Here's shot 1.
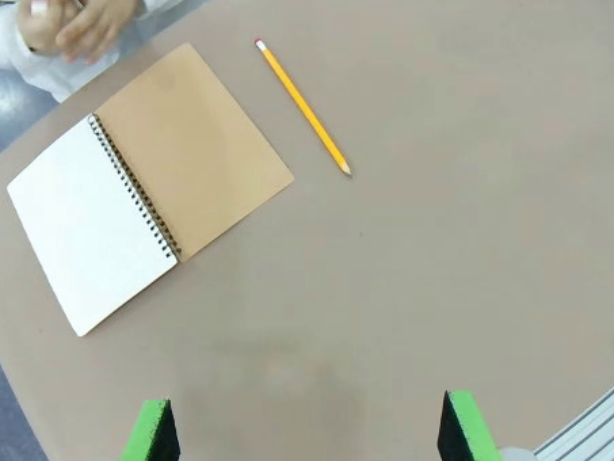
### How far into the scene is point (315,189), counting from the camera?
~47.5 centimeters

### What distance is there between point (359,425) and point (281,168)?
~25.8 centimeters

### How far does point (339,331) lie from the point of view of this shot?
~45.1 centimeters

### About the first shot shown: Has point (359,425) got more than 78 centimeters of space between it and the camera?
no

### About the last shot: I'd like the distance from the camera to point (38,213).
~49.7 centimeters

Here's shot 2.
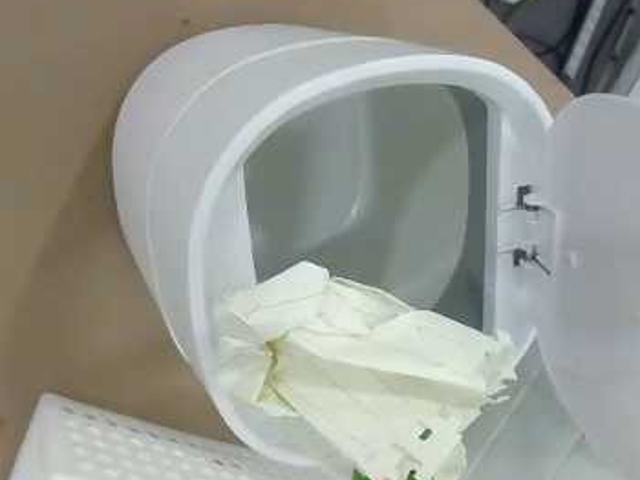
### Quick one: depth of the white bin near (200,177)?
~16.5 centimeters

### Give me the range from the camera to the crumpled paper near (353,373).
~13.0 centimeters

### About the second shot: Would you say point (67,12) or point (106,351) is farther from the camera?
point (106,351)

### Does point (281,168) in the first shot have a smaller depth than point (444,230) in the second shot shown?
no

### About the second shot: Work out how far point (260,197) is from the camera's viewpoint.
~31.0 centimeters

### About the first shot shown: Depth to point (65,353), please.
~47.4 centimeters

